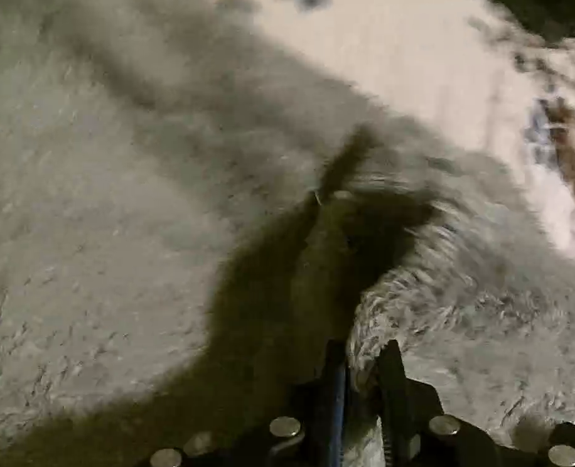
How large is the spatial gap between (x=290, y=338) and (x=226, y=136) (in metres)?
0.090

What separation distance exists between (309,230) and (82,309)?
0.102 m

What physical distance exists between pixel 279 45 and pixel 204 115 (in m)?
0.055

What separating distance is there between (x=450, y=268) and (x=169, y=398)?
126 millimetres

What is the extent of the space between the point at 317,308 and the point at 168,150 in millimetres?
88

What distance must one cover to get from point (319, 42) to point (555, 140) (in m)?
0.299

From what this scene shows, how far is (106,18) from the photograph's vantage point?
124 mm

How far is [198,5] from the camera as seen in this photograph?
151 mm

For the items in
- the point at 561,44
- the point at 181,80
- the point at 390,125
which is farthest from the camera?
the point at 561,44

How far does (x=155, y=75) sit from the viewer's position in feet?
0.449

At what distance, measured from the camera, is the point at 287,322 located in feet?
0.531

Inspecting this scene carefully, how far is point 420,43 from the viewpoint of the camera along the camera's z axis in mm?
229

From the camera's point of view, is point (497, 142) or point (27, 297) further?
point (497, 142)

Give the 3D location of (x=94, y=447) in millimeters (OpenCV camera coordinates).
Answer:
(-81, 81, 121)

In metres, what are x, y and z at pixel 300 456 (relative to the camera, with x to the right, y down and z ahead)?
(0.001, 0.047, 0.071)

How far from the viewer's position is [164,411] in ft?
0.448

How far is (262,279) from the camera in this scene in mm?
162

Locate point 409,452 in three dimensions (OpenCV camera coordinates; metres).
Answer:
(0.024, 0.045, 0.067)

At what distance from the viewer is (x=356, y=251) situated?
0.508ft

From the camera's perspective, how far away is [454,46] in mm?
250

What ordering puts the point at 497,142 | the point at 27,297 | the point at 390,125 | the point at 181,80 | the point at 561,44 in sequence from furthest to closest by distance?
the point at 561,44 → the point at 497,142 → the point at 390,125 → the point at 181,80 → the point at 27,297

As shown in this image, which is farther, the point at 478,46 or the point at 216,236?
the point at 478,46

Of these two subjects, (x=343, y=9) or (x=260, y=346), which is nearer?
(x=260, y=346)
